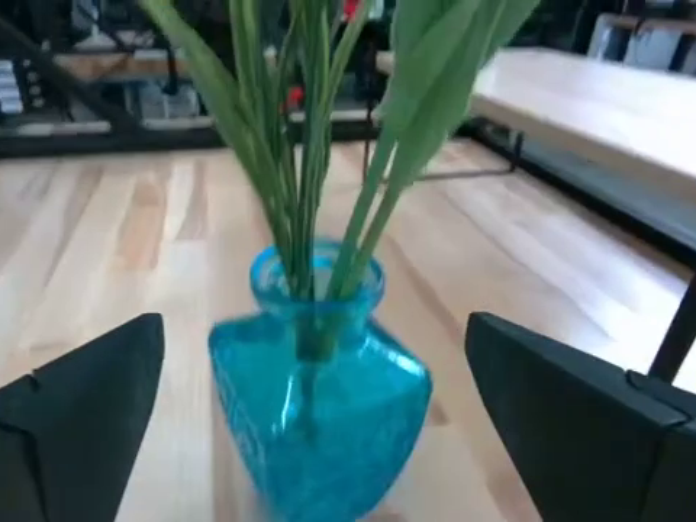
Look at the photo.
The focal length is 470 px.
(1) am I lined up on the blue vase @ [322, 383] to within 2.7 cm
True or false?
Solution: False.
